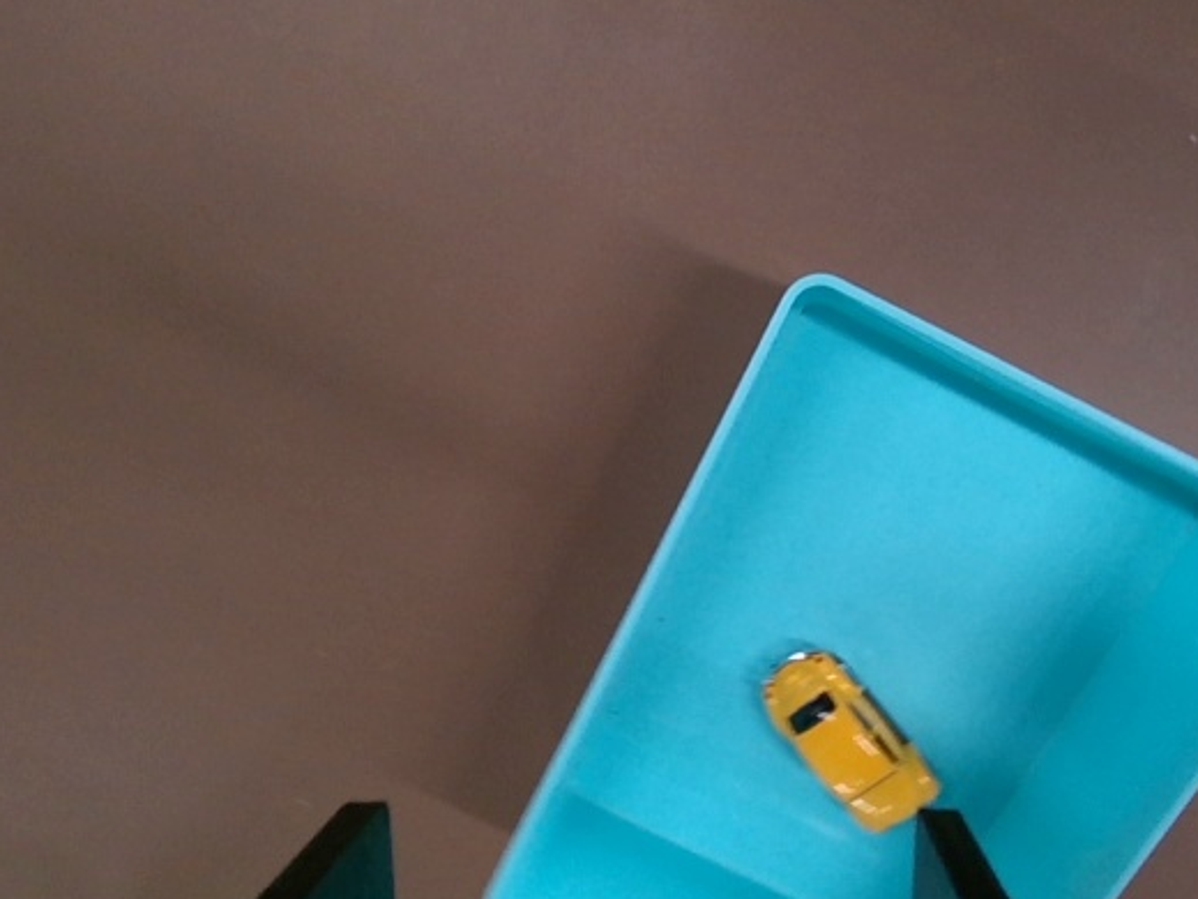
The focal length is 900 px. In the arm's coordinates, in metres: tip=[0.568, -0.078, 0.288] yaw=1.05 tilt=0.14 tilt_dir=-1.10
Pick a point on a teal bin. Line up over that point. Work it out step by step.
Teal bin: at (1070, 605)
Going straight down, the gripper lands at: (736, 489)
Gap right in the picture ~ 0.167 m
Gap up in the picture ~ -0.060 m
Picture right, in the arm's axes = (cos(yaw), sin(yaw)) = (cos(1.05), sin(1.05)) = (0.498, 0.867)
Picture up, in the arm's axes = (-sin(yaw), cos(yaw)) = (-0.867, 0.498)
Move = gap right * picture right + gap up * picture up = 0.167 * (0.498, 0.867) + (-0.060) * (-0.867, 0.498) = (0.135, 0.115) m
Goal = tip + move = (0.568, -0.078) + (0.135, 0.115) = (0.703, 0.037) m
Length of the move = sqrt(0.135**2 + 0.115**2) = 0.177 m
Already lined up (within 0.02 m)? 0.177 >= 0.02, so no
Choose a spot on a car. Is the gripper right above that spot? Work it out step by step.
Car: at (844, 736)
Going straight down, the gripper lands at: (736, 489)
Gap right in the picture ~ 0.053 m
Gap up in the picture ~ -0.117 m
Picture right, in the arm's axes = (cos(yaw), sin(yaw)) = (cos(1.05), sin(1.05)) = (0.498, 0.867)
Picture up, in the arm's axes = (-sin(yaw), cos(yaw)) = (-0.867, 0.498)
Move = gap right * picture right + gap up * picture up = 0.053 * (0.498, 0.867) + (-0.117) * (-0.867, 0.498) = (0.128, -0.012) m
Goal = tip + move = (0.568, -0.078) + (0.128, -0.012) = (0.696, -0.090) m
Length of the move = sqrt(0.128**2 + (-0.012)**2) = 0.129 m
Lined up (within 0.02 m)? 0.129 >= 0.02, so no
